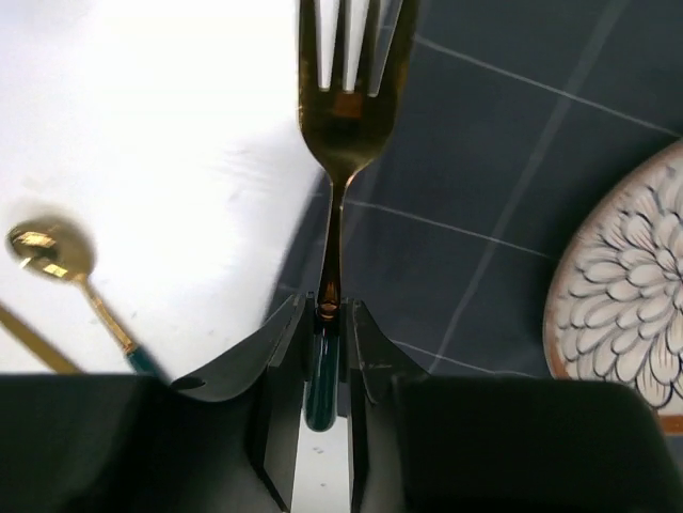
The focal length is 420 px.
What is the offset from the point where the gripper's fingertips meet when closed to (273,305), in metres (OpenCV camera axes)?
(-0.038, 0.012, 0.122)

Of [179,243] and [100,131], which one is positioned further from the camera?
[179,243]

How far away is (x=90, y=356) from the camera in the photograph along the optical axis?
0.287 metres

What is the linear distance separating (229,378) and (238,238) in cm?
18.6

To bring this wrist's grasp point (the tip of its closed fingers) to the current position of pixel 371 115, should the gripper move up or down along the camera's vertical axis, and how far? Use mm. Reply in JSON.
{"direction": "up", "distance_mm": 68}

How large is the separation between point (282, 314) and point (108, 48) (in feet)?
0.595

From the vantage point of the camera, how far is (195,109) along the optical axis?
0.734 ft

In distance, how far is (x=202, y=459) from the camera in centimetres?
4.9

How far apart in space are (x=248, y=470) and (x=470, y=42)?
220 mm

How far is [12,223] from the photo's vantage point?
0.811 ft

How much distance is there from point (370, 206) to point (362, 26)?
107 millimetres

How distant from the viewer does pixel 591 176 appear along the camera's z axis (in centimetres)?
24.3

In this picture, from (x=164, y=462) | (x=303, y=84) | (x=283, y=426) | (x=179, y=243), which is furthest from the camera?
(x=179, y=243)

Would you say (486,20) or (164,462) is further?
(486,20)

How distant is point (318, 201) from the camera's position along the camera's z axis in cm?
24.4

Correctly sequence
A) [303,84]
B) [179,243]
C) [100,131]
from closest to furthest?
[303,84] → [100,131] → [179,243]

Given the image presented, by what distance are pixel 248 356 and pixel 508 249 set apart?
0.691ft

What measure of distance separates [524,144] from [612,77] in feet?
0.178

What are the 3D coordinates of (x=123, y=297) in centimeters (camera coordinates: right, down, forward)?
(-14.1, 2.4, 26.9)

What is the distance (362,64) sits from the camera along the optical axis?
0.149m

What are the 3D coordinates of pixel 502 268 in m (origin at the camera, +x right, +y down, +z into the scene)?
(0.101, 0.005, 0.264)

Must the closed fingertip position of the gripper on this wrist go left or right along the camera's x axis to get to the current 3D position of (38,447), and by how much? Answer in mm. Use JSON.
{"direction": "left", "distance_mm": 17}

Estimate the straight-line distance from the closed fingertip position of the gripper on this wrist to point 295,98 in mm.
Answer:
128

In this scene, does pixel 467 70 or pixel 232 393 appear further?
pixel 467 70

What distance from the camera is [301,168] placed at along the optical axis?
0.238 m

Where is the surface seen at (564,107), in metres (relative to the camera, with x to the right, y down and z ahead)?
(0.122, -0.084, 0.227)

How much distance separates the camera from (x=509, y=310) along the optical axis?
0.275 meters
